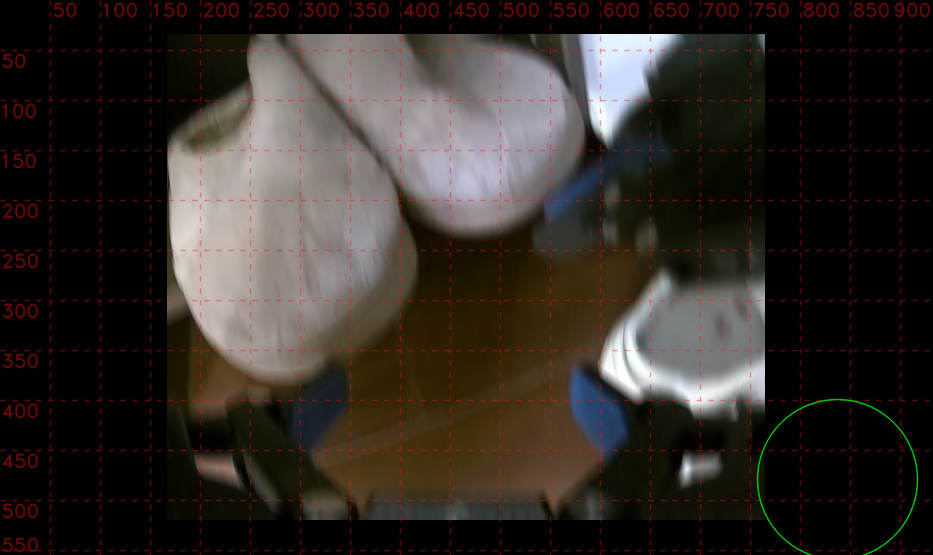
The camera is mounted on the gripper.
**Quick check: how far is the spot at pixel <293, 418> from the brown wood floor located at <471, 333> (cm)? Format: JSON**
{"estimate_cm": 24}

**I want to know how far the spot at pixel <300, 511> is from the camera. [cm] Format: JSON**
{"estimate_cm": 6}

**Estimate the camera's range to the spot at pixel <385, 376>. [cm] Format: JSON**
{"estimate_cm": 34}

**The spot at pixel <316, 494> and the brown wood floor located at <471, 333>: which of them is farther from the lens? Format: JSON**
{"estimate": "brown wood floor located at <471, 333>"}

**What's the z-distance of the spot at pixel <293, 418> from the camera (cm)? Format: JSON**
{"estimate_cm": 10}

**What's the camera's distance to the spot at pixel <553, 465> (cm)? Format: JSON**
{"estimate_cm": 27}

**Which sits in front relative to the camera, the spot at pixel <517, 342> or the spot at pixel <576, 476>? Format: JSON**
{"estimate": "spot at pixel <576, 476>"}

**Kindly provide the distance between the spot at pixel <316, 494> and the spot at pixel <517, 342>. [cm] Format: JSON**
{"estimate_cm": 27}

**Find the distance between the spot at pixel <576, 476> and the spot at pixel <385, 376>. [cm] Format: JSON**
{"estimate_cm": 16}

